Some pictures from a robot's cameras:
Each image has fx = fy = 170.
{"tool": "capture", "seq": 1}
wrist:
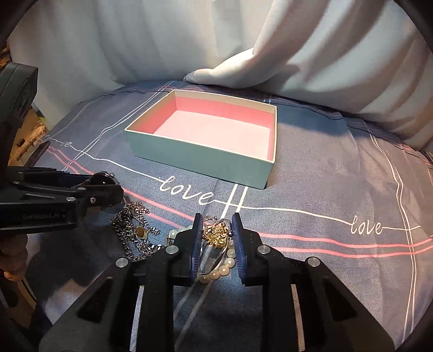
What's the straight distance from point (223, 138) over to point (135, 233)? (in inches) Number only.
7.6
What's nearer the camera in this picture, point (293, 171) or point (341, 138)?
point (293, 171)
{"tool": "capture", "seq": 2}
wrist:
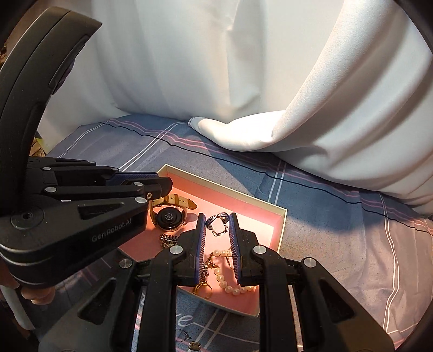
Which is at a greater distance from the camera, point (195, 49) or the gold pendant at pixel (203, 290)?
point (195, 49)
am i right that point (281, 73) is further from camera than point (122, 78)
No.
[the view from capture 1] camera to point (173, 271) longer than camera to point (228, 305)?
No.
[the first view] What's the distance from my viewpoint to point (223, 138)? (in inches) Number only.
10.5
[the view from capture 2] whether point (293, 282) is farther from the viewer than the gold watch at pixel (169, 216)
No.
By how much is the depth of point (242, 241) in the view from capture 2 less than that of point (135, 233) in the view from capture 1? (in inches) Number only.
2.4
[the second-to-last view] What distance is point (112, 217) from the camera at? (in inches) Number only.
6.4
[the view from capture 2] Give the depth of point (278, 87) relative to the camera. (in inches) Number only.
9.1
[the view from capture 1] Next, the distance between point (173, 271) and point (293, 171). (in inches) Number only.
8.1
